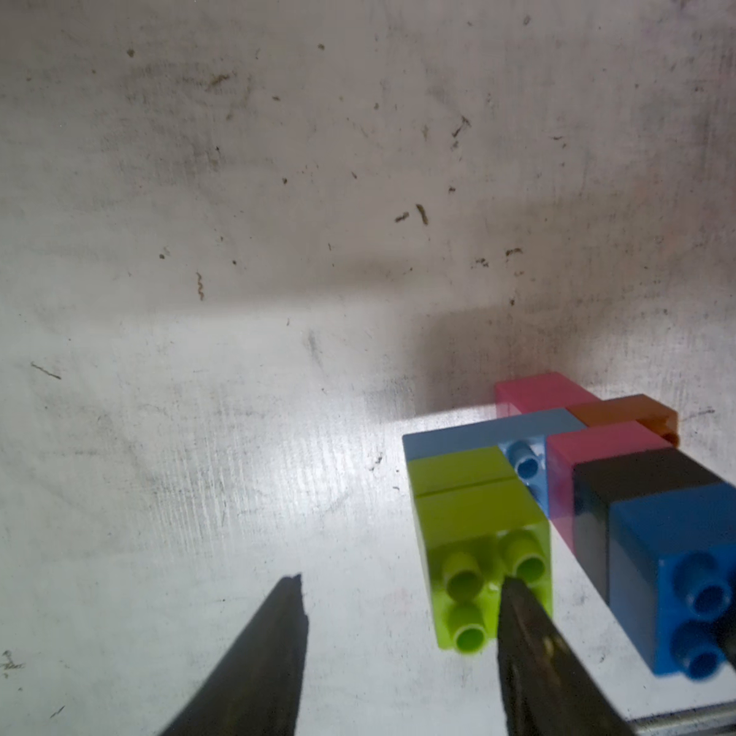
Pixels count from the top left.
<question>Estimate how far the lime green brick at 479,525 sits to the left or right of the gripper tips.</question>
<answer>2.0 cm to the right</answer>
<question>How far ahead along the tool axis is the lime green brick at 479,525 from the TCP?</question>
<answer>1.5 cm</answer>
